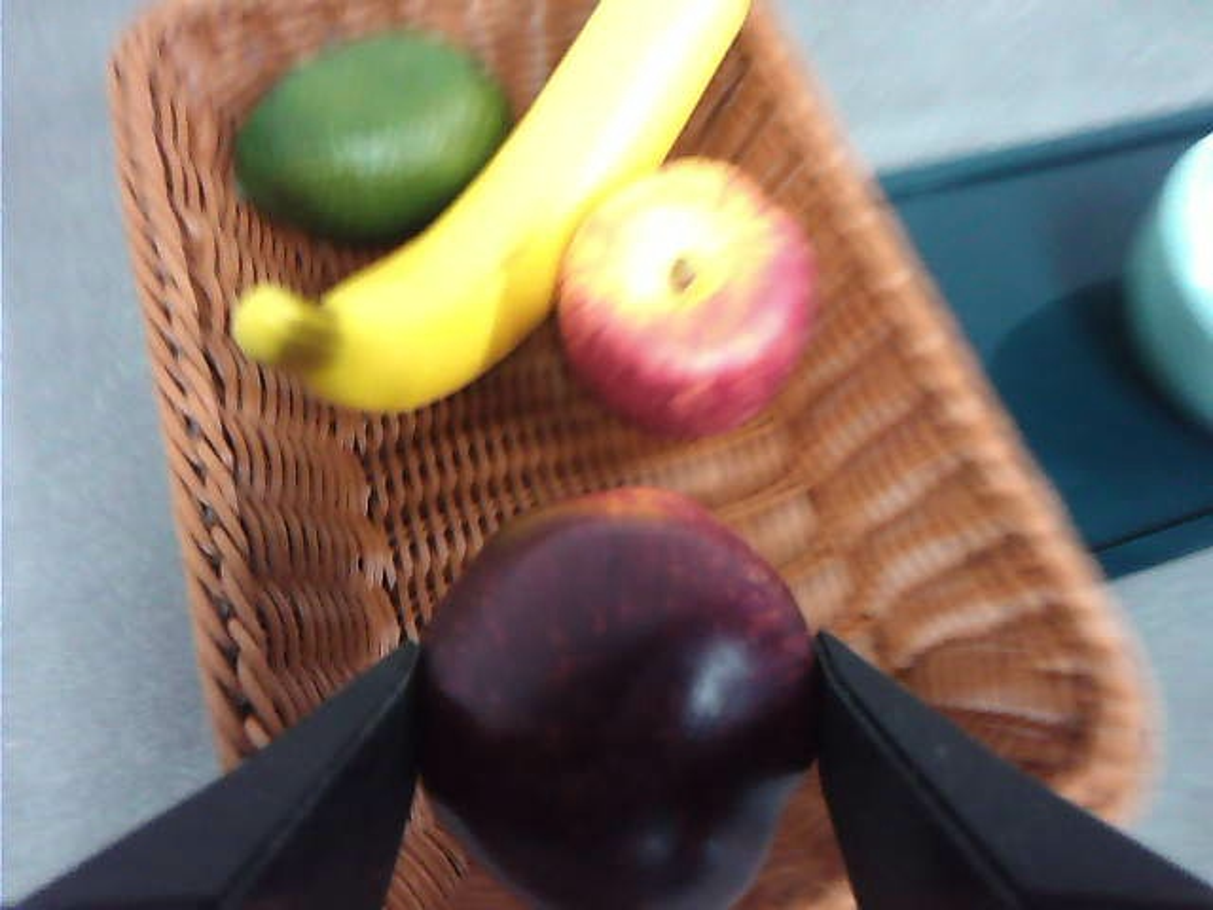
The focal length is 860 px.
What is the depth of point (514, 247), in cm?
23.6
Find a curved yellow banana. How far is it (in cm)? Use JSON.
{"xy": [503, 217], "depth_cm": 23.7}
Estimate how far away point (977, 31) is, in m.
0.355
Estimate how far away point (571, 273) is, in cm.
22.1
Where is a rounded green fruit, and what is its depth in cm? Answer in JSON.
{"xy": [370, 131], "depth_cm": 24.0}
